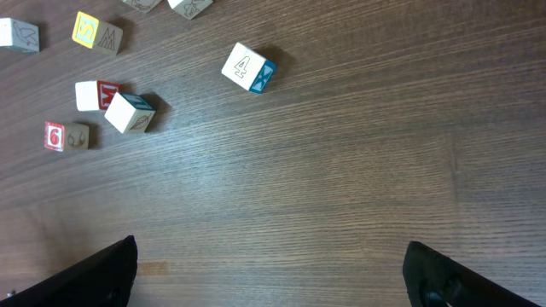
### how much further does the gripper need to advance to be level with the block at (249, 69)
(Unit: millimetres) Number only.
165

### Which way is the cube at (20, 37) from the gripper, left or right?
left

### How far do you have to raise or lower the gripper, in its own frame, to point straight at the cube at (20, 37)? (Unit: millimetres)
60 up

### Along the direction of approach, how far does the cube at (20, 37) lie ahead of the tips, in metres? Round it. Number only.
0.27

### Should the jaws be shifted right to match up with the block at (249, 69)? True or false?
False.

